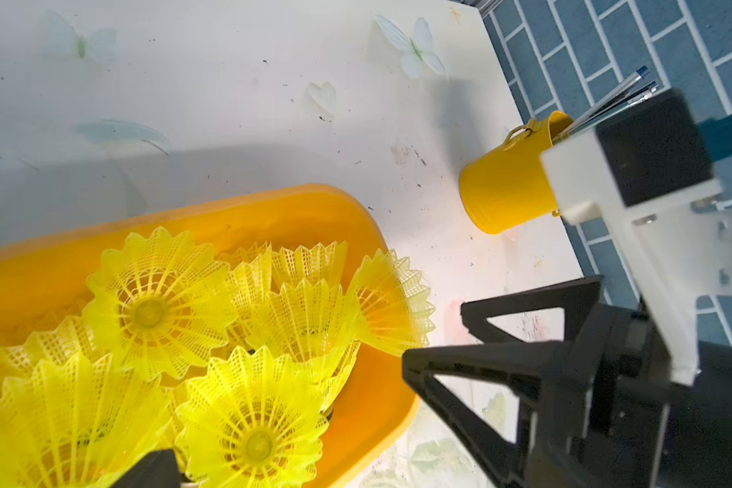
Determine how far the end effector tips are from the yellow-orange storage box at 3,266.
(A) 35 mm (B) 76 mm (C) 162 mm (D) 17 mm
C
